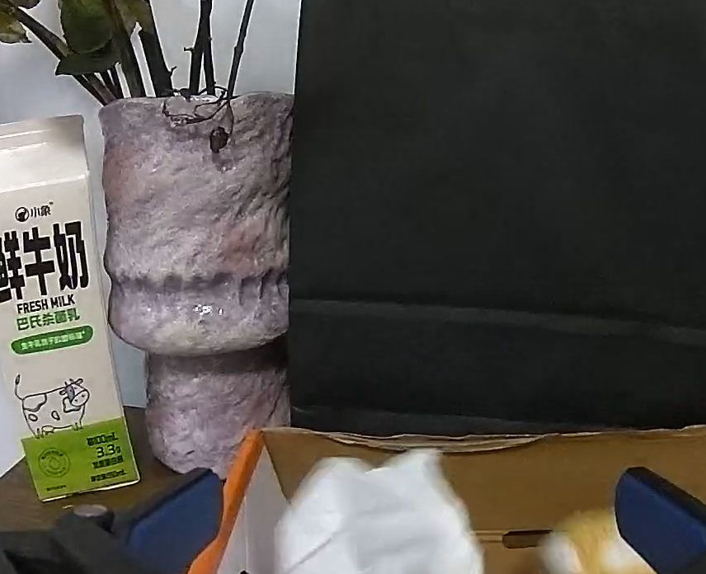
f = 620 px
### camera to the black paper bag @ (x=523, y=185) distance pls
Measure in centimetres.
29.9 cm or so.

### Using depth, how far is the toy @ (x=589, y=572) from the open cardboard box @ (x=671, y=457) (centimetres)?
The distance is about 11.7 cm.

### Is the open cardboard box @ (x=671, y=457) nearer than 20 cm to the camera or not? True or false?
false

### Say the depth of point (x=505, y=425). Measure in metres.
Around 0.323 m.

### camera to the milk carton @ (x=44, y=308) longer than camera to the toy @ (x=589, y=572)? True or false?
true

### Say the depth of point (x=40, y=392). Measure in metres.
About 0.335 m from the camera.

